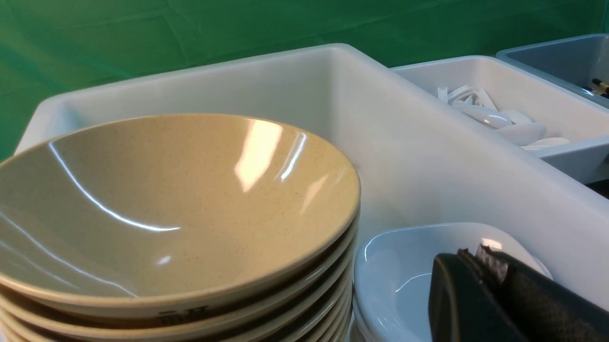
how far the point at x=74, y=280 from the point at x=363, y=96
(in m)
About 0.402 m
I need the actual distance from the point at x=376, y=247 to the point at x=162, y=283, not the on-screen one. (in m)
About 0.162 m
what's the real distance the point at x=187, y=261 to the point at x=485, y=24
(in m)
About 0.606 m
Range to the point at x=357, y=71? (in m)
About 0.564 m
